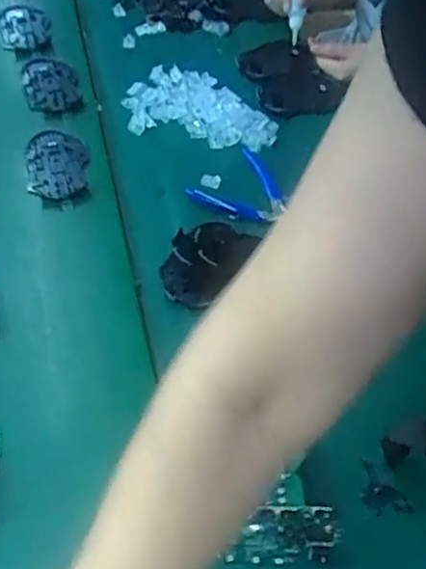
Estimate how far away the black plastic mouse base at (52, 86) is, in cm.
82.2
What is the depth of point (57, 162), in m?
0.731
